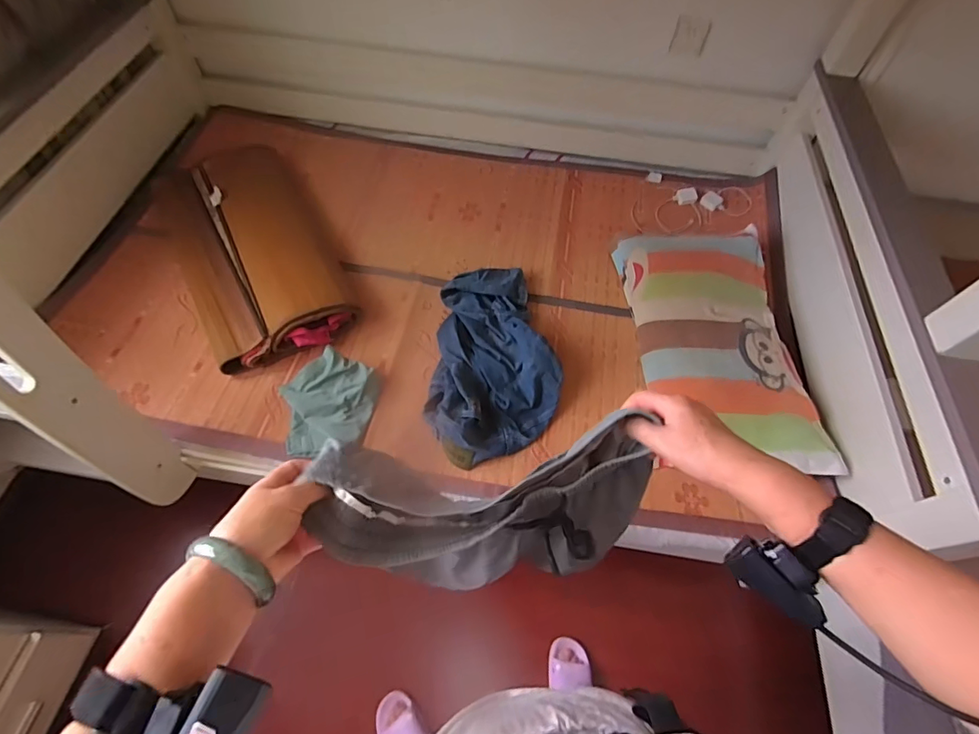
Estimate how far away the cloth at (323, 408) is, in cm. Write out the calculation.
Edges: (324, 348), (324, 444)
Physical size ≈ 22.8 cm
Apparent size = 444 - 348 = 96 px
Focal length ≈ 470 px
Distance from the camera = focal length × physical size / apparent size = 470 × 22.8 / 96 = 111.6 cm
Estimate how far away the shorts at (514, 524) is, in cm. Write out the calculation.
Edges: (303, 520), (650, 481)
Physical size ≈ 37.3 cm
Apparent size = √((650 - 303)² + (520 - 481)²) = 349 px
Distance from the camera = focal length × physical size / apparent size = 470 × 37.3 / 349 = 50.2 cm
